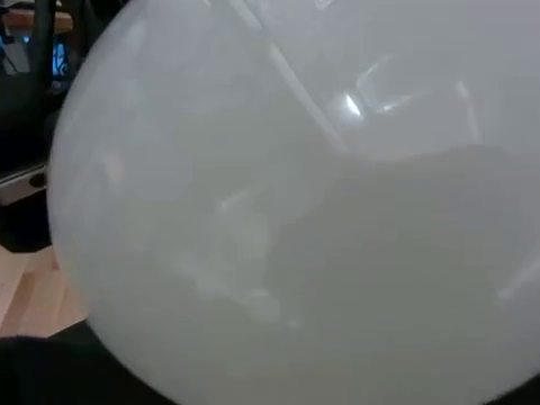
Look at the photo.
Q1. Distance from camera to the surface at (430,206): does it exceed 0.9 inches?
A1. yes

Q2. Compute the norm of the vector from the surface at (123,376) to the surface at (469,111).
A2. 2.6 inches

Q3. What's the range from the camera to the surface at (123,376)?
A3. 2.3 inches

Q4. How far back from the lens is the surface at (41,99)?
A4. 4.4 inches

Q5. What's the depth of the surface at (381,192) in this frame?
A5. 1.9 inches

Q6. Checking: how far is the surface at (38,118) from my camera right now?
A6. 4.4 inches

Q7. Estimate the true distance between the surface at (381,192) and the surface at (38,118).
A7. 4.2 inches

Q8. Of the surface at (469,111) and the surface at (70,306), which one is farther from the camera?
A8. the surface at (70,306)

